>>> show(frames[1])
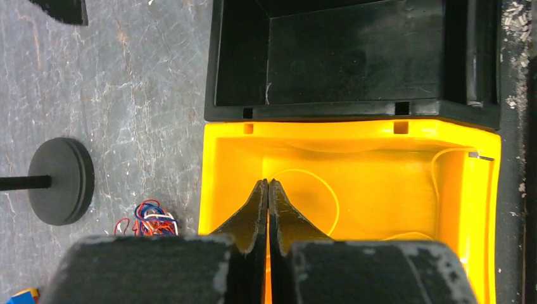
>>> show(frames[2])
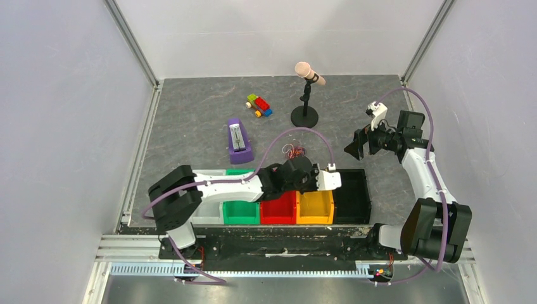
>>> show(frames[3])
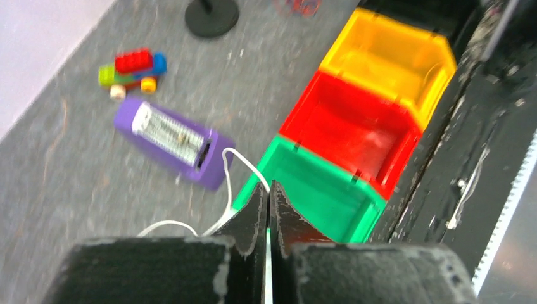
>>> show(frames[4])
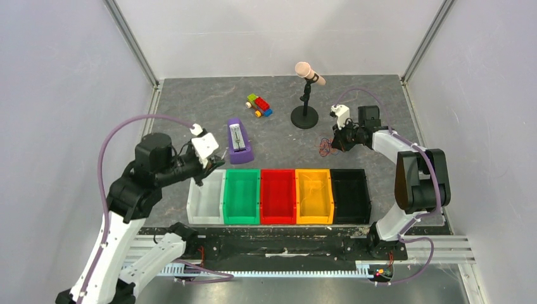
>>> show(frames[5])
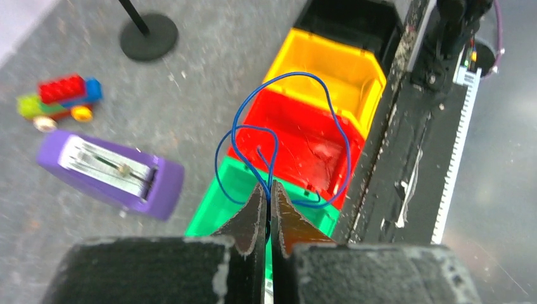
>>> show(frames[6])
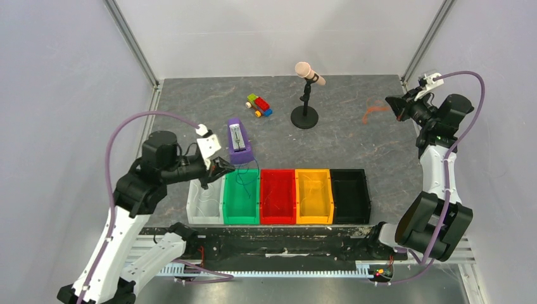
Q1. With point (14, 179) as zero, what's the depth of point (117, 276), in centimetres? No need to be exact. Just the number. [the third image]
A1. -50

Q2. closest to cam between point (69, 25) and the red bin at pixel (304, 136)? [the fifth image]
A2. red bin at pixel (304, 136)

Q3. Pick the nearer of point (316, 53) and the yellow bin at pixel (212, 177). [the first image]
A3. yellow bin at pixel (212, 177)

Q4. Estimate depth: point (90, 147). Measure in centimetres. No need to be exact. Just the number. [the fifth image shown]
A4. 29

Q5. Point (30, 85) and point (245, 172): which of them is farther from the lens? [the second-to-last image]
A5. point (30, 85)

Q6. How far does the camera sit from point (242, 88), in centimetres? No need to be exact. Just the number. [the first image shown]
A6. 21

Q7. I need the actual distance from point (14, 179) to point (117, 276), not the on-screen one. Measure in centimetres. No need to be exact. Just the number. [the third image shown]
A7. 70

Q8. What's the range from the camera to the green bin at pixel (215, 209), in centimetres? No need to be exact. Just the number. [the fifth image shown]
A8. 39

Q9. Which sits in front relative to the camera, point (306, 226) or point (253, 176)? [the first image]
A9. point (306, 226)

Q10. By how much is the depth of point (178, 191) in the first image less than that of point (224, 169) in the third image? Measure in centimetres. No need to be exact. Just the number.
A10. 17

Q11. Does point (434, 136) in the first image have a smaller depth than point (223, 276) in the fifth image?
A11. No.

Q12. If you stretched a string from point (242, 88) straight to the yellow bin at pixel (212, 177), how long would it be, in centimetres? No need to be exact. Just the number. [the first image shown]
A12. 8

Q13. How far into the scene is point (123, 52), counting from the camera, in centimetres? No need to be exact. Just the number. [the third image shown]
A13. 57

